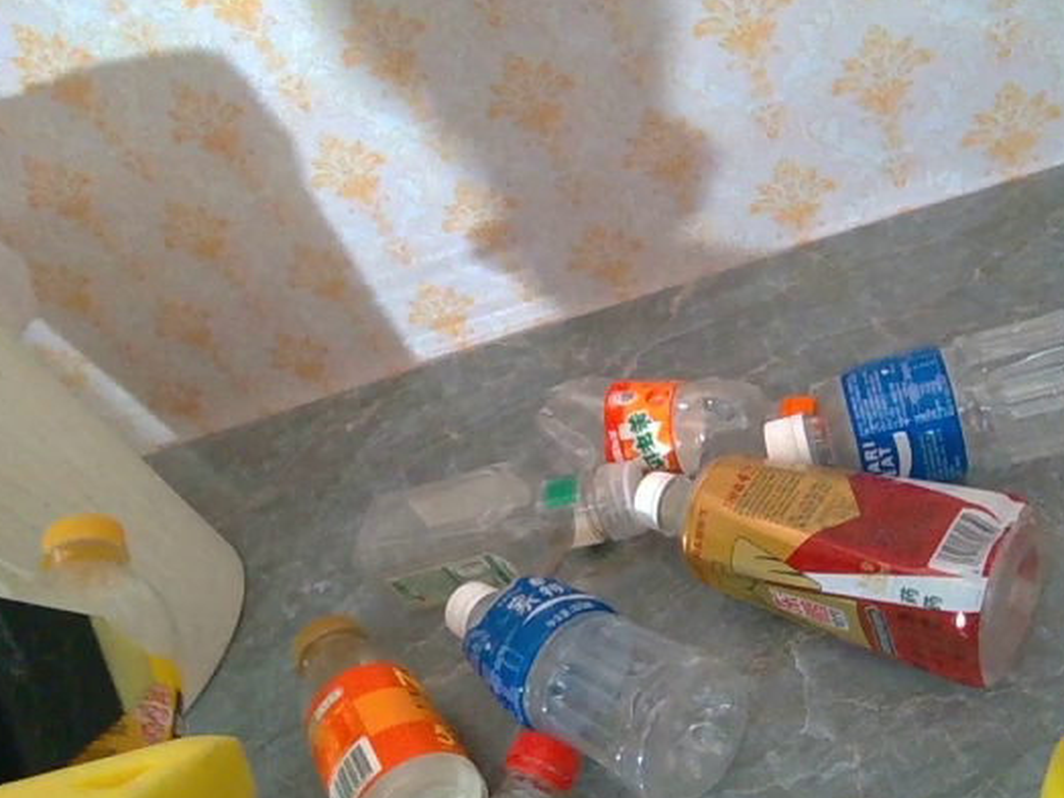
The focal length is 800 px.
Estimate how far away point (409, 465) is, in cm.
57.2
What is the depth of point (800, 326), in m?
0.511
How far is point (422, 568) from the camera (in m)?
0.431
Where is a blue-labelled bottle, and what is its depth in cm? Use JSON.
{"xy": [652, 709], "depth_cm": 29.6}
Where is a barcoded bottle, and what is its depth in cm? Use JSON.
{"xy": [403, 786], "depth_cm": 31.6}
